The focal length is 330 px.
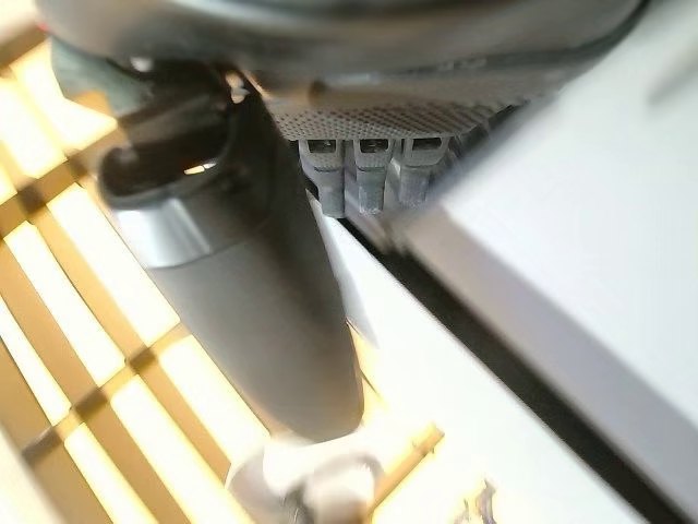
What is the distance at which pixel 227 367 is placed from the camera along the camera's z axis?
7.1 centimetres

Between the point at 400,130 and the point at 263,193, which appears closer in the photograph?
the point at 263,193

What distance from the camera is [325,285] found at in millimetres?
70

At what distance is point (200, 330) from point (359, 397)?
0.050m

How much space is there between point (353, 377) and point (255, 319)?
3.8 centimetres

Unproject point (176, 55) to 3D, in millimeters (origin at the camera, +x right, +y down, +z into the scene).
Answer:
(-23, -30, 44)

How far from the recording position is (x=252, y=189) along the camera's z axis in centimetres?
5.3

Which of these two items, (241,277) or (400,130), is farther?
(400,130)

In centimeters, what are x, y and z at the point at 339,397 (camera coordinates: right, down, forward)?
(-0.2, 3.2, 8.6)

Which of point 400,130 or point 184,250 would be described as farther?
point 400,130

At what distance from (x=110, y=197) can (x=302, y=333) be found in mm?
40

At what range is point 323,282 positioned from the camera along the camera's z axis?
0.227 feet

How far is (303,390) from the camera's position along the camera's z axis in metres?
0.078

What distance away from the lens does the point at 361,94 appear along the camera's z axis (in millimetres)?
61

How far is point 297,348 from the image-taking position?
70mm

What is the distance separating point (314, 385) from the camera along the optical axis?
0.258 feet

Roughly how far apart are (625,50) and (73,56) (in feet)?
1.495

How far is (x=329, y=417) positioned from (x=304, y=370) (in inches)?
0.83

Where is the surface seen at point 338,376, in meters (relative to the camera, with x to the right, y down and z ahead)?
(-0.003, 0.025, 0.082)

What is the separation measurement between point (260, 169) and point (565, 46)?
0.050 m

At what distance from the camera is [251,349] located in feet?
0.218
